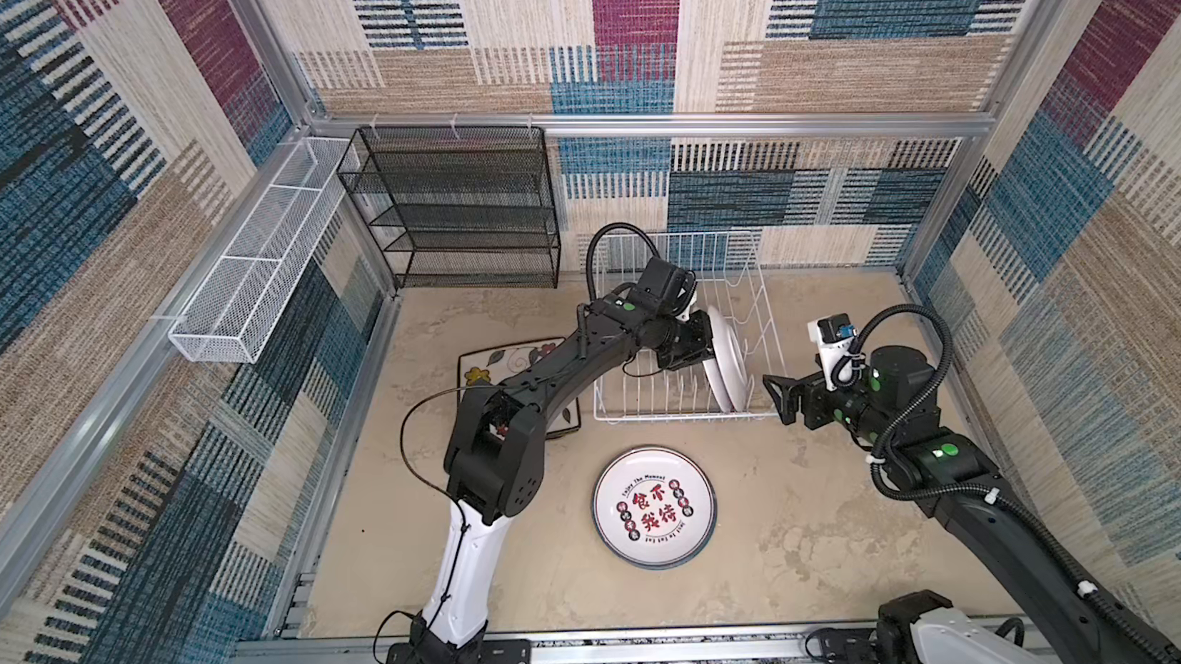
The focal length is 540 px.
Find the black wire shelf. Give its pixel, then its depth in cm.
(446, 205), 111.2 cm
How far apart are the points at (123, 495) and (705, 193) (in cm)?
99.7
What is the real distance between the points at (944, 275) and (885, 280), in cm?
12.2
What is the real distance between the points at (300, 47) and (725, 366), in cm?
85.3
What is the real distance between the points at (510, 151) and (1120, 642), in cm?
102.1
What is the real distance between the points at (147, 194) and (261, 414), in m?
0.351
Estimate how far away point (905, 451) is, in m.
0.575
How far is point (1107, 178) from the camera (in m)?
0.739
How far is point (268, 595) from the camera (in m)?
0.847
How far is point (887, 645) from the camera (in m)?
0.677
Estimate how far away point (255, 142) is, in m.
0.835
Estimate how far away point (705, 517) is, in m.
0.858
